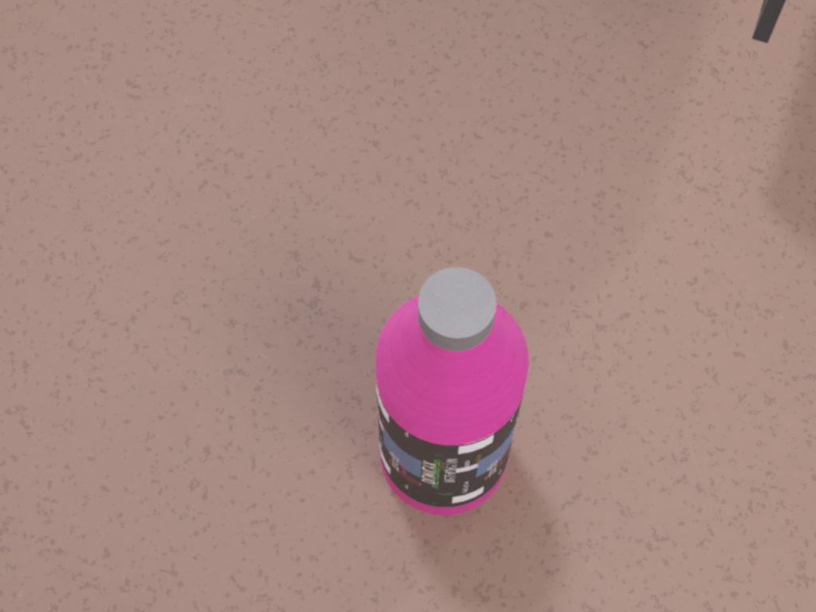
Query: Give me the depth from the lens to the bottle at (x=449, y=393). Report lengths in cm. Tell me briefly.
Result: 53.0 cm.
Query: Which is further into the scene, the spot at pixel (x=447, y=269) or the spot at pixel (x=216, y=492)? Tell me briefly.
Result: It's the spot at pixel (x=216, y=492).
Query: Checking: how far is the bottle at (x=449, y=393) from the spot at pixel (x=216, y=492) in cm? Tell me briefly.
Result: Roughly 18.6 cm.
